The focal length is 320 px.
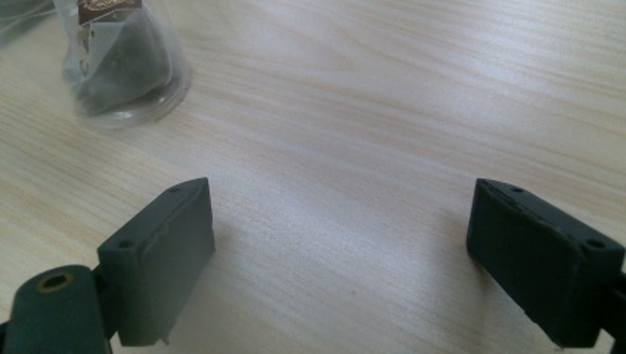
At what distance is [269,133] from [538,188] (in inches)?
4.19

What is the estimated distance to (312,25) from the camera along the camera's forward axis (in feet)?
0.54

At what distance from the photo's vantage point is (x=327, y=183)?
12.2 centimetres

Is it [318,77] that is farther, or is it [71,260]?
[318,77]

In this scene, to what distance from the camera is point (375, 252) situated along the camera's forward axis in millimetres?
110

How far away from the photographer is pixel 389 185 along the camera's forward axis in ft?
0.40

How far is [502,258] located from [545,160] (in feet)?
0.24

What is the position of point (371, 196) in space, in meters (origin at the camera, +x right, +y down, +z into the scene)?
(0.022, 0.008, 0.120)

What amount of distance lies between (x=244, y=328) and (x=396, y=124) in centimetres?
9.6

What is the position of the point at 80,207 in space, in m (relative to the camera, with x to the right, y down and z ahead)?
(-0.087, 0.012, 0.120)

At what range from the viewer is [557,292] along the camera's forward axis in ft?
0.21

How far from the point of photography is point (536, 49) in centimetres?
15.6

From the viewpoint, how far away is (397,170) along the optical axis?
125mm

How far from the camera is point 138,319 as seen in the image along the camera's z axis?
0.07 metres

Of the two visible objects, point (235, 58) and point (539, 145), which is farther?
point (235, 58)

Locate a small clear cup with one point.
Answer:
(121, 67)

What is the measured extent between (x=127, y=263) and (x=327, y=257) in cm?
6.4
